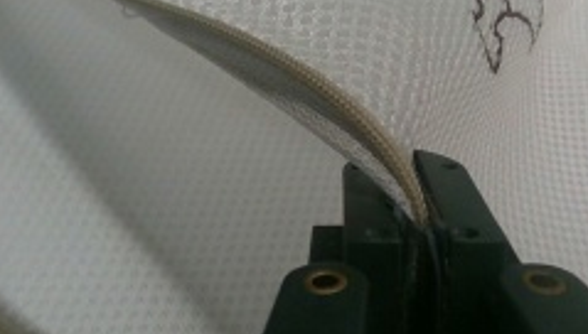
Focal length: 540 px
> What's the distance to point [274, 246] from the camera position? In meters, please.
0.171 m.
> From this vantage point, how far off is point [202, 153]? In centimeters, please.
18.7 cm.
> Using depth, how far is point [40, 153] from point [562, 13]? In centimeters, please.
22.8 cm.
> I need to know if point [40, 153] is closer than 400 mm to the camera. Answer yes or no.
Yes.
